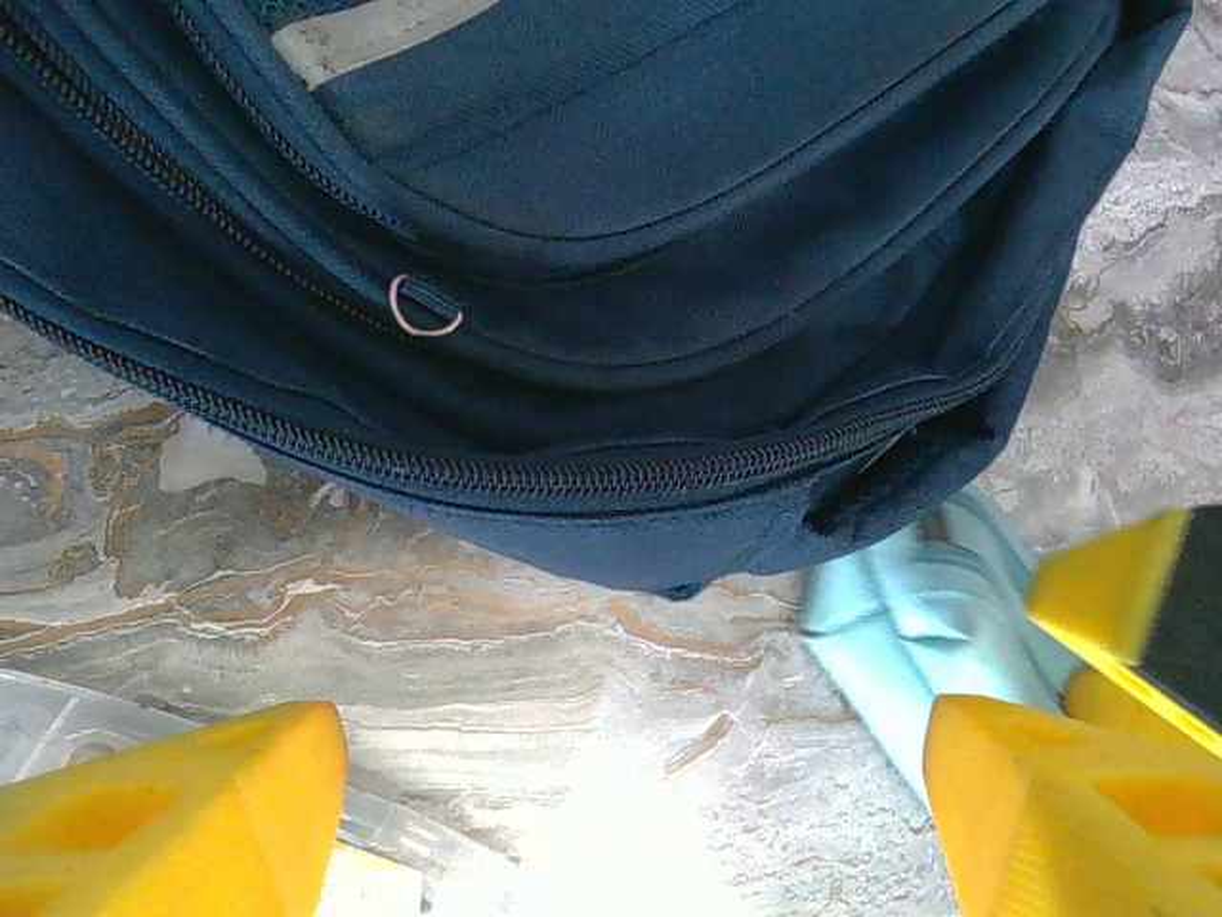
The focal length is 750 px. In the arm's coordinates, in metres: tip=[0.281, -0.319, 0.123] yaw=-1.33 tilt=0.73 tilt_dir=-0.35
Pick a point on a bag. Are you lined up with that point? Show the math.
Bag: at (652, 295)
Spot straight below the gripper: (445, 655)
Offset right in the picture ≈ 0.026 m
Offset up in the picture ≈ 0.076 m
Picture right, in the arm's axes = (cos(yaw), sin(yaw)) = (cos(-1.33), sin(-1.33)) = (0.238, -0.971)
Picture up, in the arm's axes = (-sin(yaw), cos(yaw)) = (0.971, 0.238)
Move = offset right · picture right + offset up · picture up = 0.026 · (0.238, -0.971) + 0.076 · (0.971, 0.238) = (0.080, -0.007) m
Target = tip + move = (0.281, -0.319) + (0.080, -0.007) = (0.361, -0.326) m
Distance to move = √(0.080² + (-0.007)²) = 0.080 m
Lined up (within 0.02 m)? 0.080 ≥ 0.02, so no
